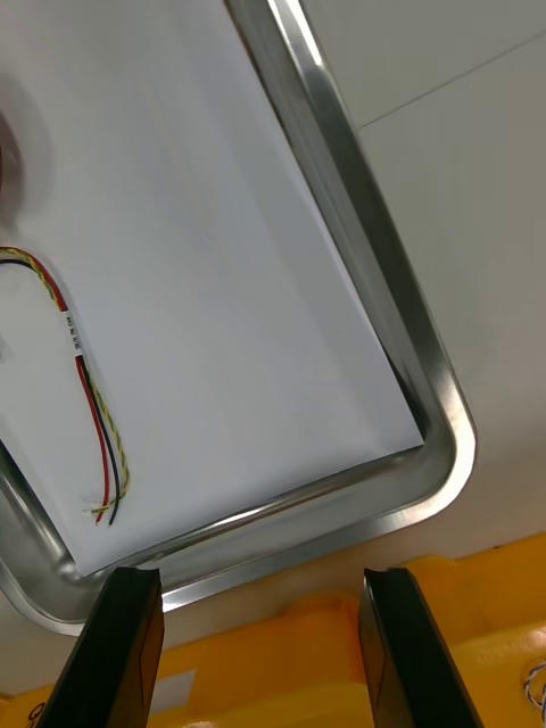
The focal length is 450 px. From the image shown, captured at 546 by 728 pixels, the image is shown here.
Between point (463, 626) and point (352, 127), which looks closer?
point (352, 127)

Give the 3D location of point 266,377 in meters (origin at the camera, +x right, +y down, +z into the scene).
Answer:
(0.002, 0.007, 0.229)

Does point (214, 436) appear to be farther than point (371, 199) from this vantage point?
Yes

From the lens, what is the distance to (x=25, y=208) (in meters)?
0.219

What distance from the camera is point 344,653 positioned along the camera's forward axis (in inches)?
8.44

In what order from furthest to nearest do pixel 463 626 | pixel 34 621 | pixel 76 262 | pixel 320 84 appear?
1. pixel 34 621
2. pixel 76 262
3. pixel 463 626
4. pixel 320 84

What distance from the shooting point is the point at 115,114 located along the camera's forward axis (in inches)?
8.05

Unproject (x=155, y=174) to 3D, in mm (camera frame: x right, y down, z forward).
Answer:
(-51, -89, 210)

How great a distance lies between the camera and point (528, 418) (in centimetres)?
22.6

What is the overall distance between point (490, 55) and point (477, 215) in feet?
0.213

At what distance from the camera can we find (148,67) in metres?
0.199

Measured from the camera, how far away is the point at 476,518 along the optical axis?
0.795ft

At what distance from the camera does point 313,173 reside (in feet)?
0.653

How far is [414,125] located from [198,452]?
190mm

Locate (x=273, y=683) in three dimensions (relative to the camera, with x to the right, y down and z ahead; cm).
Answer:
(0.5, 15.2, 21.2)

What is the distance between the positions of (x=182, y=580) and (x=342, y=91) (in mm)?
248

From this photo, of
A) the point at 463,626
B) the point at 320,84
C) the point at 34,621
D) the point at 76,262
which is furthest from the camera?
the point at 34,621

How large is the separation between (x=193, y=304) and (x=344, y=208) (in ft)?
0.277

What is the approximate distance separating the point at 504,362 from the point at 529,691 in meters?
0.202

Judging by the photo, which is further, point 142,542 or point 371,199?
point 142,542

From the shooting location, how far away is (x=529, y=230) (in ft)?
0.670

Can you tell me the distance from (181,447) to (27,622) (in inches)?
6.65

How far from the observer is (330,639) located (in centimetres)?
22.8
